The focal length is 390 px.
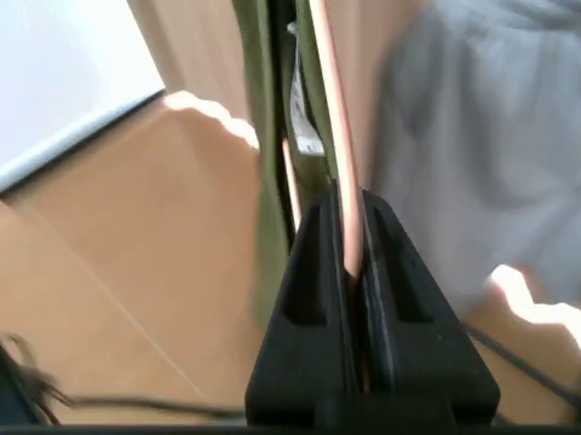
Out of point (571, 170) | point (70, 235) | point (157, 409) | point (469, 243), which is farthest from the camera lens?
point (70, 235)

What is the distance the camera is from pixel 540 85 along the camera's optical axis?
14.49 inches

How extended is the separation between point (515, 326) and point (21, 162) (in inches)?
74.13

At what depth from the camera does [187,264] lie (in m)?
1.33

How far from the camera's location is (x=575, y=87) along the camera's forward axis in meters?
0.37

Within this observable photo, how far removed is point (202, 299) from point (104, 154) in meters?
0.85

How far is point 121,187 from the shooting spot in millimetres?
1577

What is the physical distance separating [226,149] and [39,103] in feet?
2.52

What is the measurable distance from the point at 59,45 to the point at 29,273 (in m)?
0.86

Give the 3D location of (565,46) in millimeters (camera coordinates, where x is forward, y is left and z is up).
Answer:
(336, -249, 155)

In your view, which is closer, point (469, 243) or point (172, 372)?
point (469, 243)

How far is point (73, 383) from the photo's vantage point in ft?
3.85

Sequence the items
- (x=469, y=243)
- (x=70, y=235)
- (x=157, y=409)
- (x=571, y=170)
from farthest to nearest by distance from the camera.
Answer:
(x=70, y=235) → (x=157, y=409) → (x=469, y=243) → (x=571, y=170)

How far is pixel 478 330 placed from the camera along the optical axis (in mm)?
994

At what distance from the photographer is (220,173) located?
149.4 centimetres

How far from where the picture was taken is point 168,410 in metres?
1.08

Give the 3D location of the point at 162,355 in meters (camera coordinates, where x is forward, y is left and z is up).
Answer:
(1.169, 0.370, -0.405)

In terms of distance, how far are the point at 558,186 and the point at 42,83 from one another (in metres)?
1.77

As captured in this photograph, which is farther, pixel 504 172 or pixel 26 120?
pixel 26 120

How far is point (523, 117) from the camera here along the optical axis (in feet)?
1.32

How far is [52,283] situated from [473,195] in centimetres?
139.3

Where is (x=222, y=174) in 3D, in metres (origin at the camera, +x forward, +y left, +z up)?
(1.489, 0.252, 0.160)

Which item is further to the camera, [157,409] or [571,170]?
[157,409]
